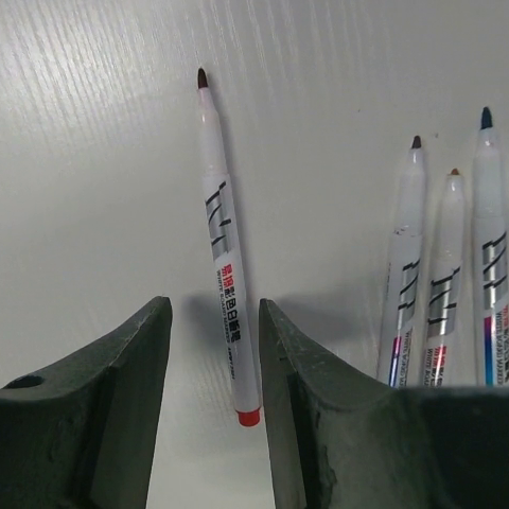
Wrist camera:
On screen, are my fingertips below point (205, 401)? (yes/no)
No
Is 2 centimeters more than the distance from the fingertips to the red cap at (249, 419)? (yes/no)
No
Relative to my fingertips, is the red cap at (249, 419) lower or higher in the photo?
Lower
